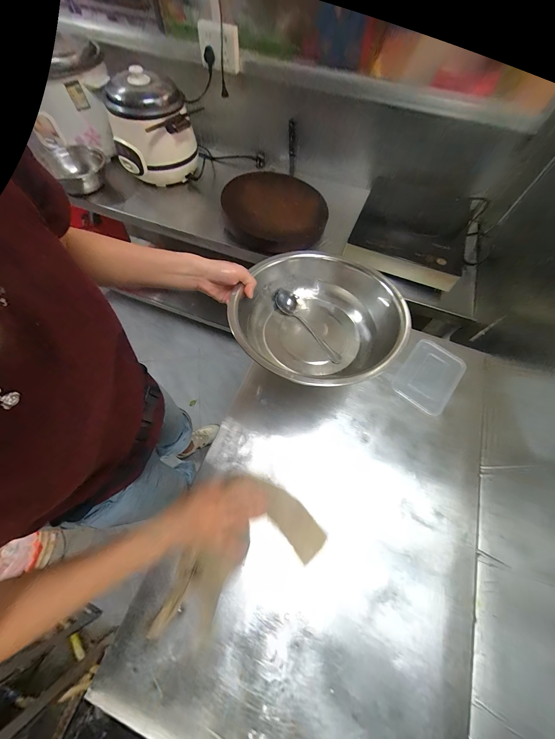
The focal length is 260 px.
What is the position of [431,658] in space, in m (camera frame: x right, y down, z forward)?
(0.224, 0.420, 0.373)

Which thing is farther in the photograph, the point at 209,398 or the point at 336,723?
the point at 209,398

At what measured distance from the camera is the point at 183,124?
0.769 m

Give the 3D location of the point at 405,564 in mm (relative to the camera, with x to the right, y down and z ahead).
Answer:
(212, 322, 424)

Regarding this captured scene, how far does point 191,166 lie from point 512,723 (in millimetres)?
1447

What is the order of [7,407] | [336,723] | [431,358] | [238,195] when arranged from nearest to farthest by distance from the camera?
[7,407] → [336,723] → [431,358] → [238,195]

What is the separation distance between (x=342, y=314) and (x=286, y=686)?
0.569 metres

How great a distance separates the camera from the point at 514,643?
380mm

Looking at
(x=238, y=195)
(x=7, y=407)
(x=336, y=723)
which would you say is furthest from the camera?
(x=238, y=195)

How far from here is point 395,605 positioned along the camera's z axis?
1.311 feet

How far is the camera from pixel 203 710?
0.344 m

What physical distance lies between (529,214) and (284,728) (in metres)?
1.153

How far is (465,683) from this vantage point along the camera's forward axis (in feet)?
1.182

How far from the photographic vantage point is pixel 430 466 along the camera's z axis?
49.0cm

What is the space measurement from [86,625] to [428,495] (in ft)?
4.237

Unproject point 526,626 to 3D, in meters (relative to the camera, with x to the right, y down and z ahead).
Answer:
(0.374, 0.387, 0.387)

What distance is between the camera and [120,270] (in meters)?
0.418

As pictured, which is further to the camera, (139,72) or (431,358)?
(139,72)

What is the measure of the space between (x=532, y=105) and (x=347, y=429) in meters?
0.613

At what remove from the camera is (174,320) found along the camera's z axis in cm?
151.9

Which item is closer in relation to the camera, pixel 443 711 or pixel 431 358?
pixel 443 711

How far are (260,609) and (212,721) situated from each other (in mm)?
127

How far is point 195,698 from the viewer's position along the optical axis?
34.8 centimetres
